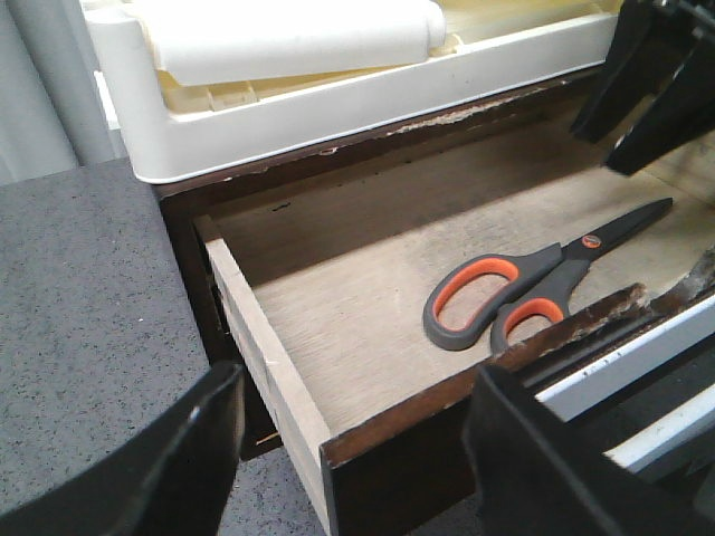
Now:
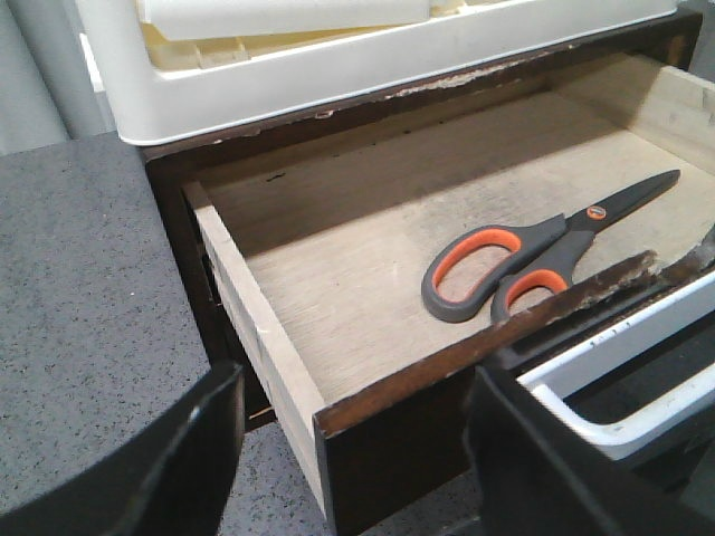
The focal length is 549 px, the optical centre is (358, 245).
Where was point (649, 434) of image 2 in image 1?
[641, 462]
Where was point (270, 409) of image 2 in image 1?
[277, 435]
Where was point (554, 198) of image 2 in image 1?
[551, 226]
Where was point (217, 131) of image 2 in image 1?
[227, 168]
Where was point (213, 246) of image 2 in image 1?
[223, 278]
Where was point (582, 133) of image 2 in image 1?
[578, 162]
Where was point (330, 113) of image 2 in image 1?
[333, 150]
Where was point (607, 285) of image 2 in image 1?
[597, 317]
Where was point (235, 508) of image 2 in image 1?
[242, 533]
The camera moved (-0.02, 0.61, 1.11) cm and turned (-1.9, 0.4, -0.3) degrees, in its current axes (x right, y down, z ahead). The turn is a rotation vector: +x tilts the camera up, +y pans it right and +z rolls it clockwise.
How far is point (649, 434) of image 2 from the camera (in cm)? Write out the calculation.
Match in image 1: (641, 462)
Lens distortion: small
Without the rotation = (641, 462) rotated by (1.9, -0.4, 0.3) degrees = (632, 442)
Disparity in x = 632 − 649 = -17 px
Pixels from centre = 632 − 358 = 274 px
Depth = (focal length × move right − pixels from centre × move ahead) / disparity = (549 × (-0.02) − 274 × 1.11) / (-17) = (-10.98 − 304.14) / (-17) = -315.12 / (-17) = 18.5 cm
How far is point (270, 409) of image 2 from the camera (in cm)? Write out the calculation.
Match in image 1: (277, 435)
Lens distortion: small
Without the rotation = (277, 435) rotated by (1.9, -0.4, 0.3) degrees = (273, 415)
Disparity in y = 415 − 409 = 6 px, too small to triangulate
Estimated depth ≈ 36.1 cm
